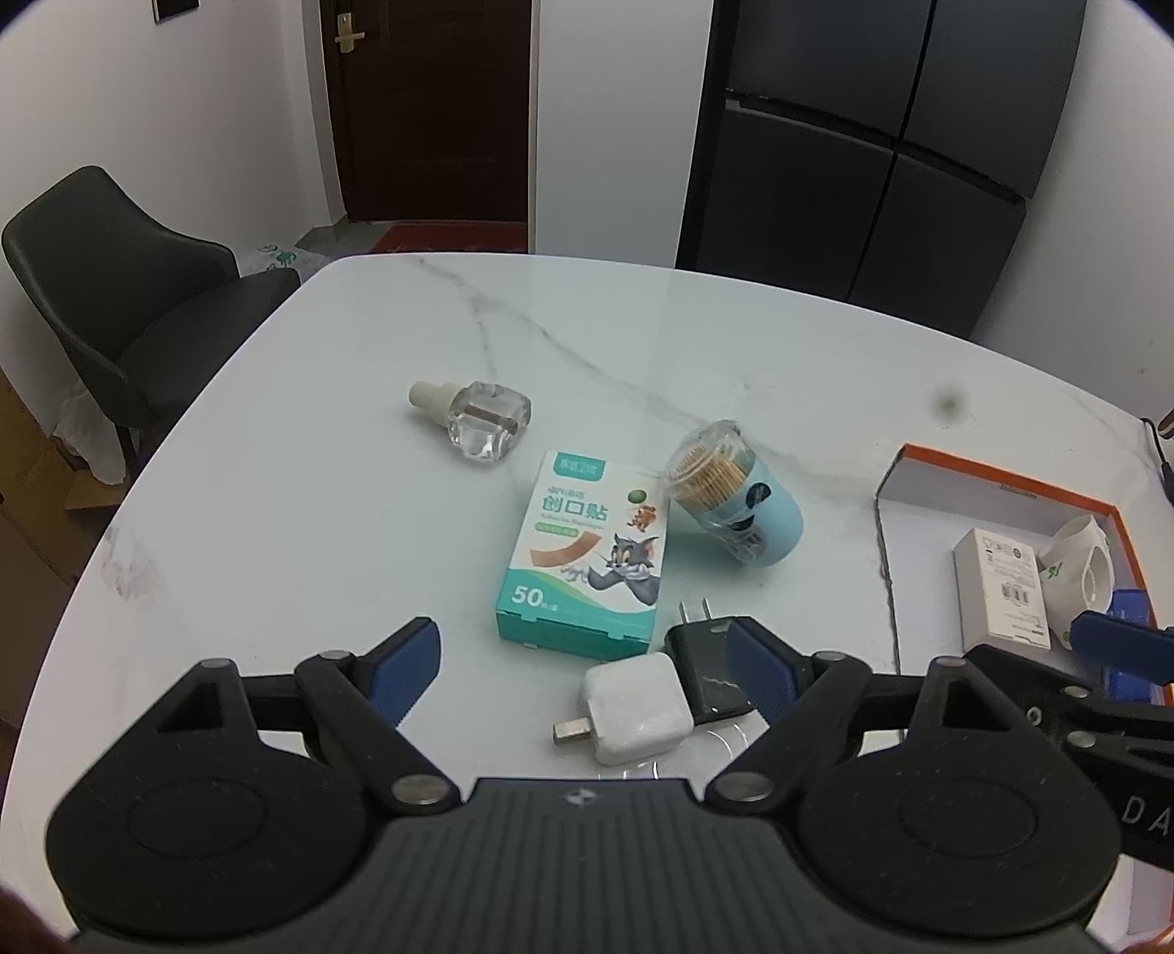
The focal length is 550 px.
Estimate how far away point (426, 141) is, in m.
1.70
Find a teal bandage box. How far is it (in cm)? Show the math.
Pixel: (588, 555)
Edge pixels: (516, 541), (661, 571)
Apparent size = √((661 - 516)² + (571 - 541)²) = 148 px
Real size ≈ 6.7 cm
Distance from the camera = focal length × real size / apparent size = 550 × 6.7 / 148 = 24.9 cm
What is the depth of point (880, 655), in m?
0.25
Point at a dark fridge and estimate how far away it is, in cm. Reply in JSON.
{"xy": [881, 133], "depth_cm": 85.1}
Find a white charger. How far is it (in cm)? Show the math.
Pixel: (639, 709)
Edge pixels: (553, 728), (685, 698)
Apparent size = √((685 - 553)² + (728 - 698)²) = 135 px
Real size ≈ 5.5 cm
Distance from the camera = focal length × real size / apparent size = 550 × 5.5 / 135 = 22.4 cm
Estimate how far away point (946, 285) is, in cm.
108.4
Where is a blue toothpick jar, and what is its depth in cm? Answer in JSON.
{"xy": [734, 500], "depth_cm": 24.6}
